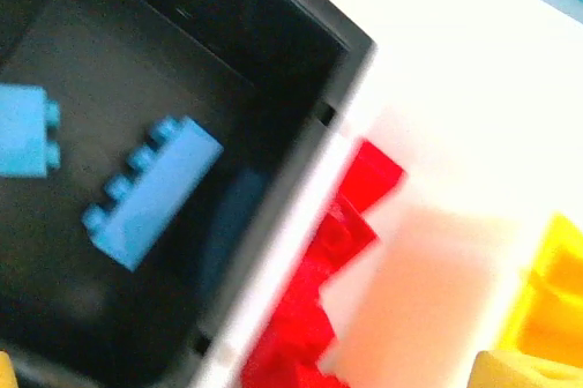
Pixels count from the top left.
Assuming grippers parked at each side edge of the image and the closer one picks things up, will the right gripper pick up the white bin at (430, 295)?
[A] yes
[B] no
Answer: [A]
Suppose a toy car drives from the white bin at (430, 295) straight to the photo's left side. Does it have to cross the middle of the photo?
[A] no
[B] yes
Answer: [B]
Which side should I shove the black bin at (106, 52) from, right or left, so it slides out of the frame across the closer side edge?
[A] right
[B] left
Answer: [A]
